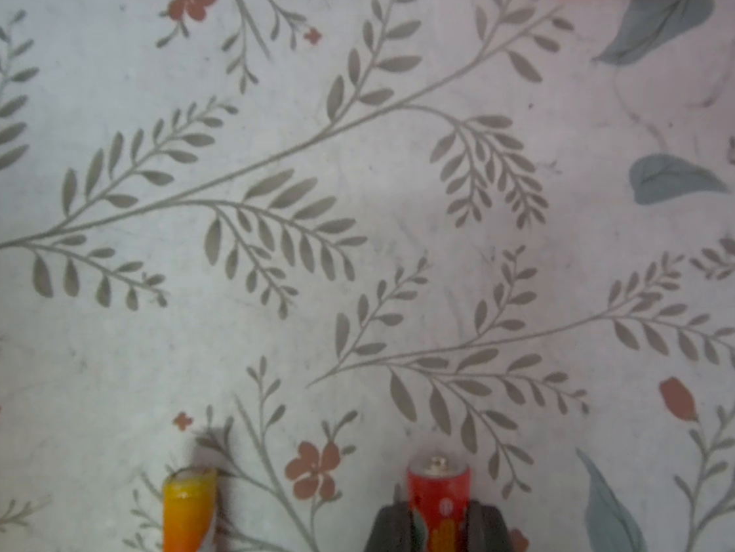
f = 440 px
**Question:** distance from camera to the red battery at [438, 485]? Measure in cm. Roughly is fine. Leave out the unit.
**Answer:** 9

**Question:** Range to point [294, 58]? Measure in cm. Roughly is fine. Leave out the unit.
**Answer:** 12

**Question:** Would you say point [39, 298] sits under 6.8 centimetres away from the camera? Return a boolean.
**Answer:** False

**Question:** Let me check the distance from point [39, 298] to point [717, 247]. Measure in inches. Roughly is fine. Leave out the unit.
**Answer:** 6

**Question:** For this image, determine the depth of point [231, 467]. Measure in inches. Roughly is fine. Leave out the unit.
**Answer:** 4

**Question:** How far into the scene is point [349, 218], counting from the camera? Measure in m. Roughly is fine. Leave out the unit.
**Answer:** 0.11

